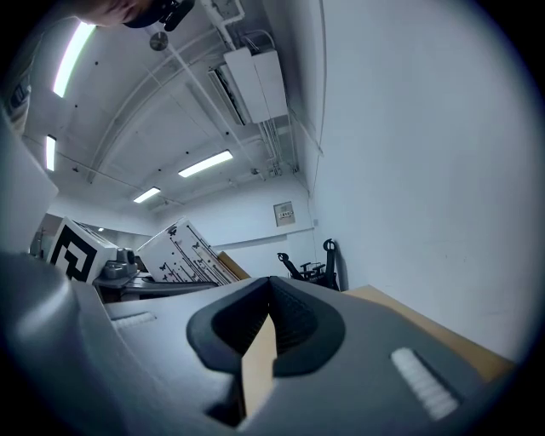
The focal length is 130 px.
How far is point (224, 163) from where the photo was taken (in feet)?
9.150

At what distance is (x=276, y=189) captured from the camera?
313.2cm

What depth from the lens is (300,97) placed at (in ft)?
4.389

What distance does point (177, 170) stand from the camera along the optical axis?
256.1 cm

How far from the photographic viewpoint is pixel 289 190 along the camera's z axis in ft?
9.976

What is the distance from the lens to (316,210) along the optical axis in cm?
246.2

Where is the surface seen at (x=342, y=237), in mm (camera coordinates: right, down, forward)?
(750, 228, 1229)

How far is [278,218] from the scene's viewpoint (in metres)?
2.984

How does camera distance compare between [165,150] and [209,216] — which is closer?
[165,150]

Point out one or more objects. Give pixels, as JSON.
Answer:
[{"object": "card stand", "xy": [183, 252]}, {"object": "table", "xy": [425, 324]}]

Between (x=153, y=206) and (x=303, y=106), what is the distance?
16.622 ft

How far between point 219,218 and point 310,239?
7.912ft

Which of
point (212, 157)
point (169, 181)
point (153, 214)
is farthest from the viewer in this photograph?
point (153, 214)

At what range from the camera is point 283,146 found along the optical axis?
2475mm

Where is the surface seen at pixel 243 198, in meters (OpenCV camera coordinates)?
(-0.692, -0.428, 3.307)

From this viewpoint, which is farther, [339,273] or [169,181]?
[169,181]

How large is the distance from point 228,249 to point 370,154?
3347 mm

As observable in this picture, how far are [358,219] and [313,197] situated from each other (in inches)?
66.19
